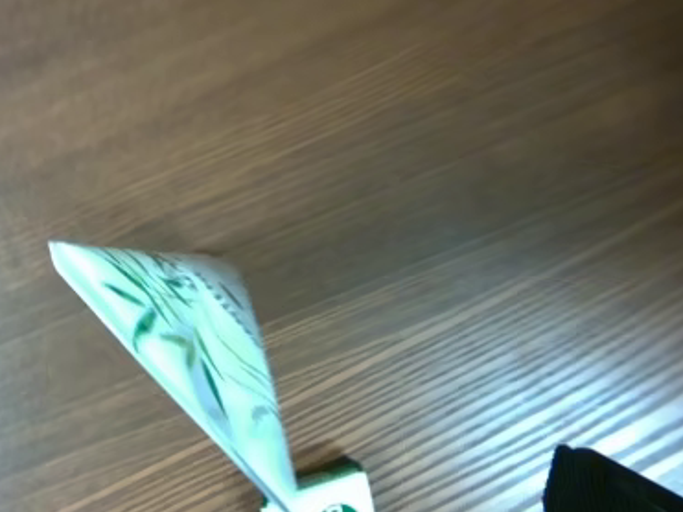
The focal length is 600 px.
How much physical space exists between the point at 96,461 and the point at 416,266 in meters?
0.207

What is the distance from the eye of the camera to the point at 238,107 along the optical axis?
1.060ft

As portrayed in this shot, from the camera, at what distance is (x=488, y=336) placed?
0.357 meters

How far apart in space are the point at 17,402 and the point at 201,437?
0.100 meters

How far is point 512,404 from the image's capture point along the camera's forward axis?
0.361 m

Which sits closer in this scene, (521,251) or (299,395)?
(299,395)

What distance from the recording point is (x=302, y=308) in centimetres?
33.3

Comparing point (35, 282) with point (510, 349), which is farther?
point (510, 349)

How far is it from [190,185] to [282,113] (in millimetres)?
64

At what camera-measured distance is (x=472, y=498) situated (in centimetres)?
35.8

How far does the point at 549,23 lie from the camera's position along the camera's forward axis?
36.1cm

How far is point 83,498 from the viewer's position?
31.0 centimetres

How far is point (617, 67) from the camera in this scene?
1.216 feet

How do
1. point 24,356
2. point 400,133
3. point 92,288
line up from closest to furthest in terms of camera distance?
point 92,288
point 24,356
point 400,133

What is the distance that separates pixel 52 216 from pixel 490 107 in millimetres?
252

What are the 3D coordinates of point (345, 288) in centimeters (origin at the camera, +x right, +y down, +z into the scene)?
(0.1, 1.8, 33.8)

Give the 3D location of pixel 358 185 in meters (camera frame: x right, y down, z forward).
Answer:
(0.008, -0.040, 0.339)

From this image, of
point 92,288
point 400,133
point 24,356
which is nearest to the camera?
point 92,288

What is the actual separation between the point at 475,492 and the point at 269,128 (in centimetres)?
24.1

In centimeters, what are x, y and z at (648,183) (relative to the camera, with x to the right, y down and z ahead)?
(18.2, -4.3, 37.7)

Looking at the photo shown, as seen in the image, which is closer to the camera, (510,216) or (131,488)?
(131,488)

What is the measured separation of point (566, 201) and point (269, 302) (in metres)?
0.184

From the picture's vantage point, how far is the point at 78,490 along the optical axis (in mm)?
309
